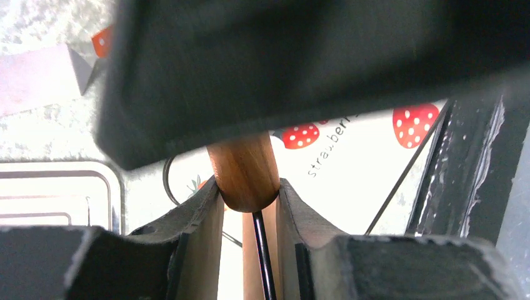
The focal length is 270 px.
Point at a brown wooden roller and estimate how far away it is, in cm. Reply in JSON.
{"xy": [242, 156], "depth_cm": 10.8}
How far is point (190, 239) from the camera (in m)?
0.068
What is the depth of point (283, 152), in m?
0.353
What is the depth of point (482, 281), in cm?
3.0
